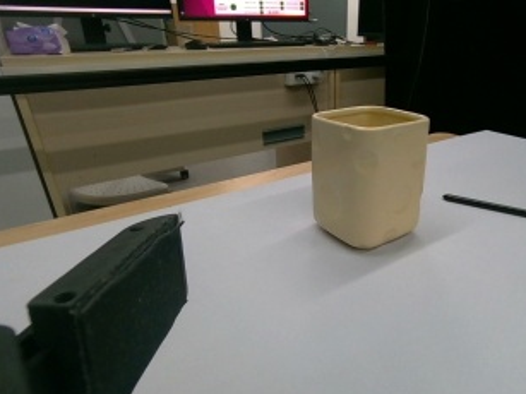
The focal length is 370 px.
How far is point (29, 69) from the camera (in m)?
1.071
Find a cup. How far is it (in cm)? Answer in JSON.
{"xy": [369, 175], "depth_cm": 29.1}
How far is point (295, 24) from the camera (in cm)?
205.8
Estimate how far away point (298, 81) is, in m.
1.593
